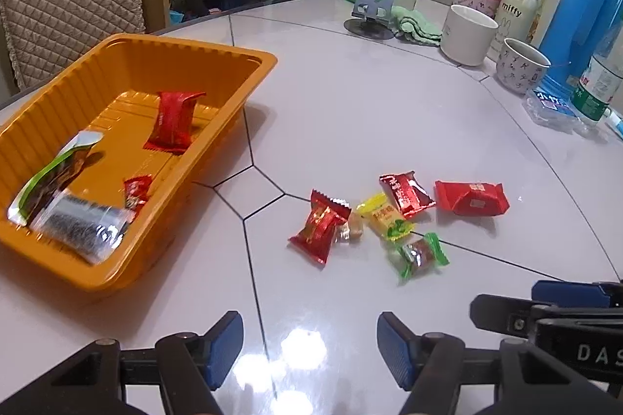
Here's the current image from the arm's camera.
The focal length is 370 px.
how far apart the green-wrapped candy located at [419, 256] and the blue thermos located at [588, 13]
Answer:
51.9 centimeters
